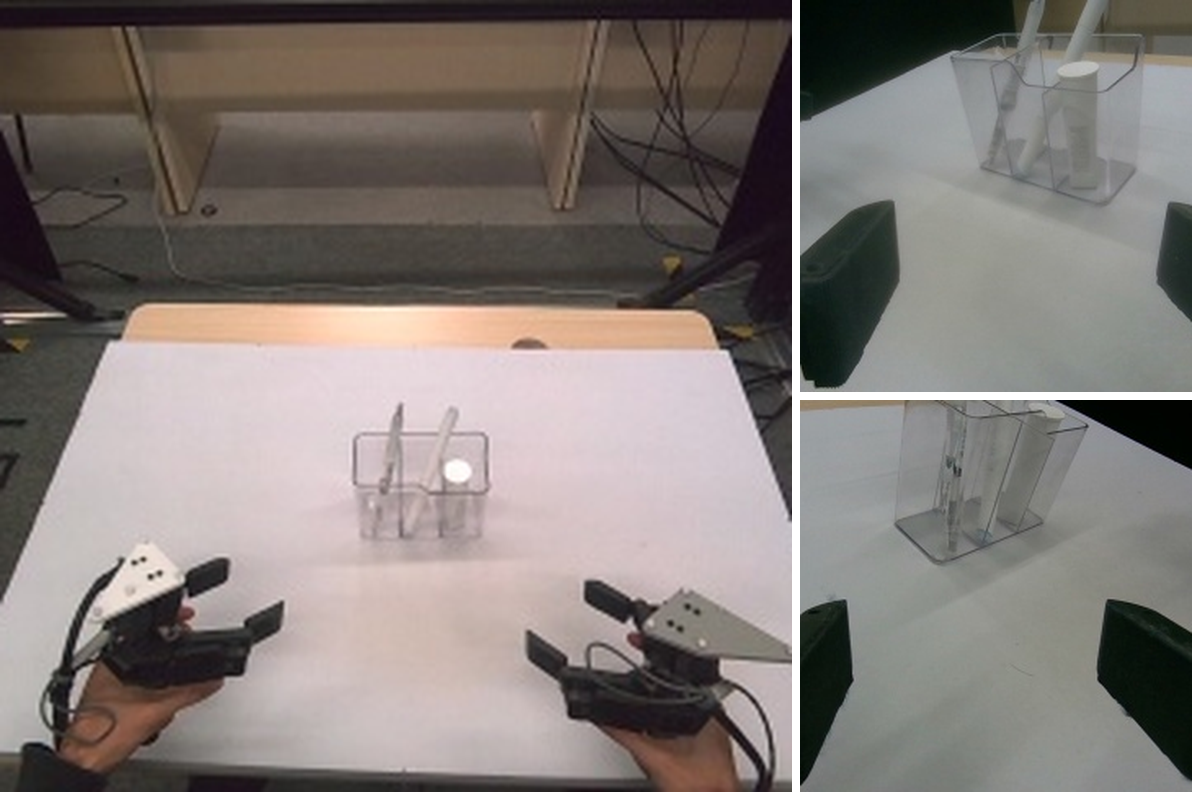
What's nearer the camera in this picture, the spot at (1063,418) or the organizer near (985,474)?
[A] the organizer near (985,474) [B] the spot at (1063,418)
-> [A] the organizer near (985,474)
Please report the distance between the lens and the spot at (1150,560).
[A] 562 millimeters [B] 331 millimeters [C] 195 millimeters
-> [B] 331 millimeters
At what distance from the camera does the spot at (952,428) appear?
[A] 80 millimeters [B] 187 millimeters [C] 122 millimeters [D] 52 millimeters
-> [B] 187 millimeters
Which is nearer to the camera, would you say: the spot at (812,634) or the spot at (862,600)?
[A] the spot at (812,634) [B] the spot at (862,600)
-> [A] the spot at (812,634)
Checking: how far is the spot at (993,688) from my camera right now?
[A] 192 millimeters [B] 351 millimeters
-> [A] 192 millimeters
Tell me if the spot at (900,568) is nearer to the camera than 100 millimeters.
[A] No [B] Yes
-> [A] No
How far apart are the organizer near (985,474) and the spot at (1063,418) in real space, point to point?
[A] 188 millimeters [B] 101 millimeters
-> [B] 101 millimeters
